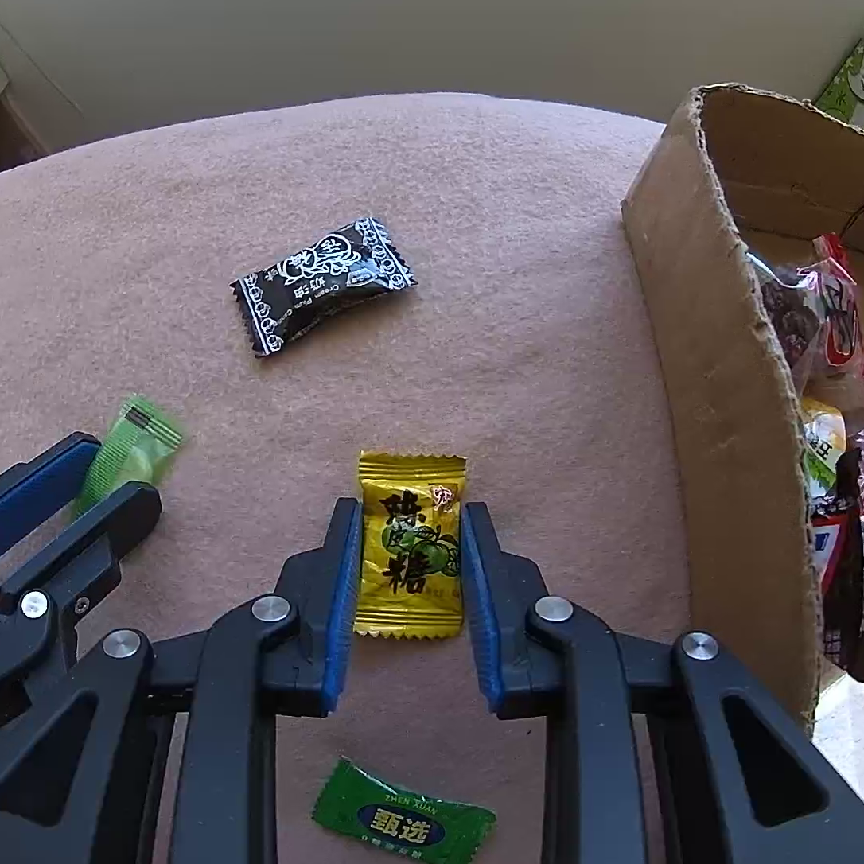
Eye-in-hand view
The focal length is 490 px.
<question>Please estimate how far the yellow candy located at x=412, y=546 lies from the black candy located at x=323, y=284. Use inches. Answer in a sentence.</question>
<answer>The yellow candy located at x=412, y=546 and the black candy located at x=323, y=284 are 3.0 in apart.</answer>
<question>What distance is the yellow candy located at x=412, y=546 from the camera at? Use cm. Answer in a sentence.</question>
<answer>The yellow candy located at x=412, y=546 is at a depth of 11.2 cm.</answer>
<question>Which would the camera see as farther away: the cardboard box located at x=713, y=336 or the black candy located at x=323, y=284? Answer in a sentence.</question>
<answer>Between the cardboard box located at x=713, y=336 and the black candy located at x=323, y=284, the object deeper in the scene is the black candy.</answer>
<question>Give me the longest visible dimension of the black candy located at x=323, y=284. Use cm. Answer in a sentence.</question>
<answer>The longest visible dimension of the black candy located at x=323, y=284 is 5.1 cm.</answer>
